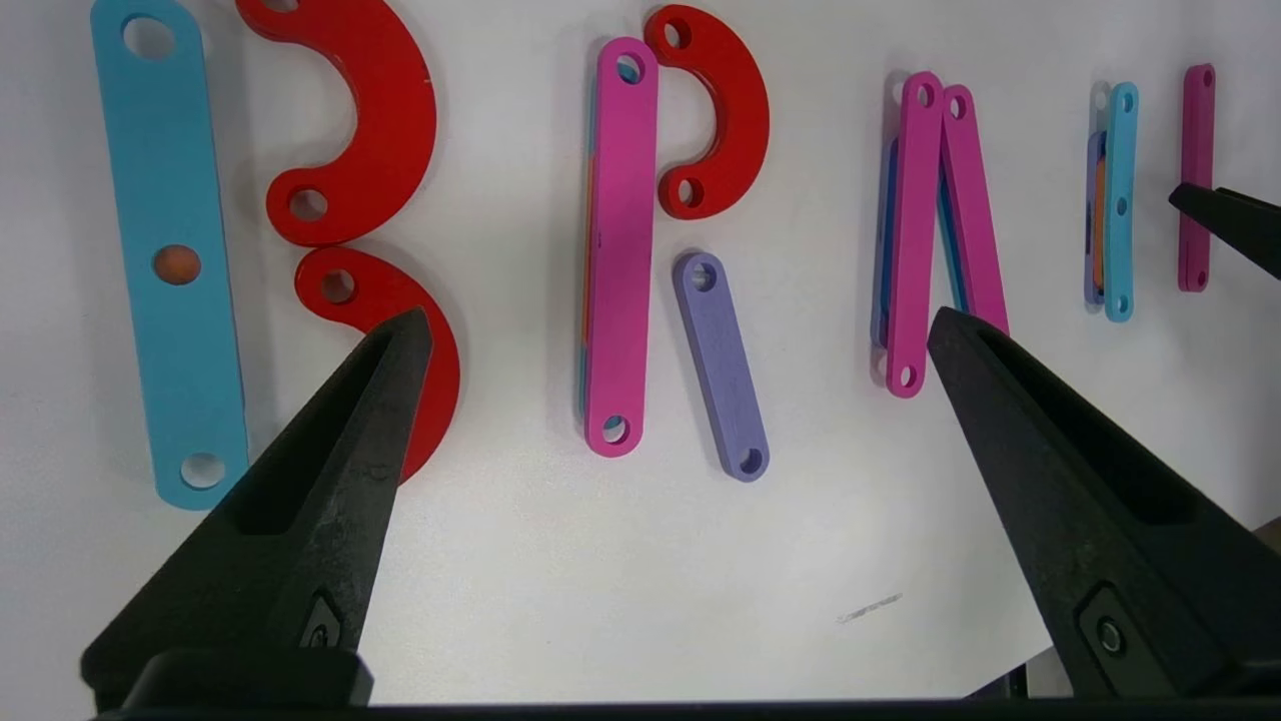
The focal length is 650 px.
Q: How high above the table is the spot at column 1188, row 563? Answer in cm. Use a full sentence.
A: The spot at column 1188, row 563 is 16.5 cm above the table.
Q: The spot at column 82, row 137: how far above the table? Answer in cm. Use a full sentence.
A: Relative to the table, the height of the spot at column 82, row 137 is 0.0 cm.
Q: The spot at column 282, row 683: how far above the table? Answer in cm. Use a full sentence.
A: Measured up from the table, the spot at column 282, row 683 is at 13.5 cm.
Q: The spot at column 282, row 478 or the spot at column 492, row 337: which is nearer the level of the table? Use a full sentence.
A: Of the spot at column 282, row 478 and the spot at column 492, row 337, the spot at column 492, row 337 is lower.
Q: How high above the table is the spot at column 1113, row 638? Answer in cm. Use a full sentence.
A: Relative to the table, the height of the spot at column 1113, row 638 is 15.9 cm.
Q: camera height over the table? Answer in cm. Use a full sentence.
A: The lens's height over the table is 19.7 cm.
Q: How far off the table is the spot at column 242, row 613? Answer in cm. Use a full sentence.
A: Relative to the table, the height of the spot at column 242, row 613 is 12.6 cm.
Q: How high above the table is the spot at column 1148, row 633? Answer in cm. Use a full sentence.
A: Relative to the table, the height of the spot at column 1148, row 633 is 16.3 cm.
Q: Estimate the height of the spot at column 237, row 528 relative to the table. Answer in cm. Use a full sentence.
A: The spot at column 237, row 528 is 11.4 cm above the table.
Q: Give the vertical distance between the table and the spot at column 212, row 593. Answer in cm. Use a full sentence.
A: Relative to the table, the height of the spot at column 212, row 593 is 12.2 cm.
